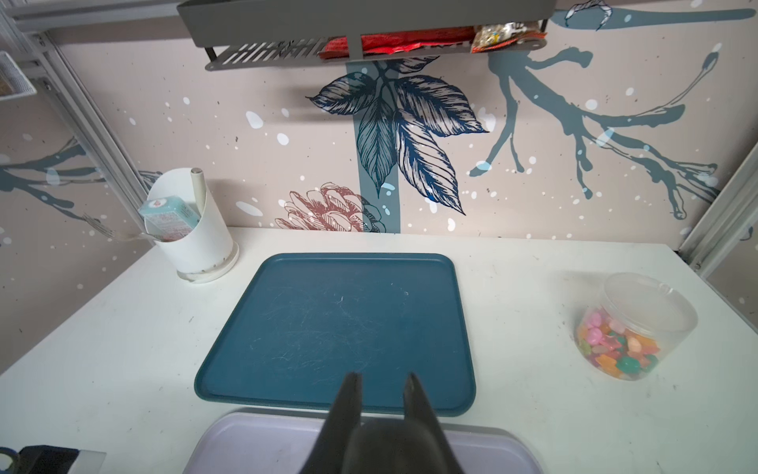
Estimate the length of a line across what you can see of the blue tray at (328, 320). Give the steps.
Actual span ≈ 38.5 cm
Opposite edges: (224, 325), (467, 336)
Apparent span = √((467 - 224)² + (336 - 325)²) = 243 px
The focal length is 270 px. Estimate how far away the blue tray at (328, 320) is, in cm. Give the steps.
Depth = focal length · actual span / apparent span = 270 · 38.5 / 243 = 42.8 cm
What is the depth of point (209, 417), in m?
0.34
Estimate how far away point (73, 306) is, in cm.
54.5
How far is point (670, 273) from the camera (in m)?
0.47
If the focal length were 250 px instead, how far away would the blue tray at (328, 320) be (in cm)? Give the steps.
Depth = focal length · actual span / apparent span = 250 · 38.5 / 243 = 39.6 cm
